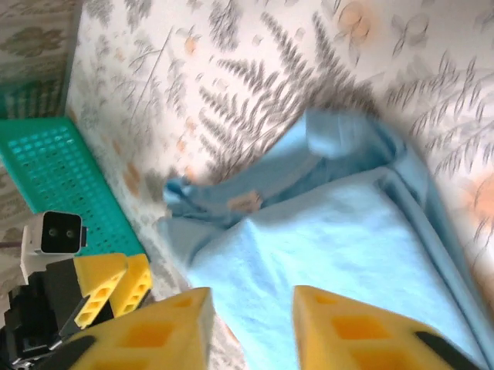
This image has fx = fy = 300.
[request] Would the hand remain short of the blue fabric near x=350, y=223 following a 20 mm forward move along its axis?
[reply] Yes
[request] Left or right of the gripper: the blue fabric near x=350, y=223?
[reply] Right
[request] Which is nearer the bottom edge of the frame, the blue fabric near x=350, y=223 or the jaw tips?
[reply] The jaw tips
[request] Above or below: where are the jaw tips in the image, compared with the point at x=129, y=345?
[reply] Above
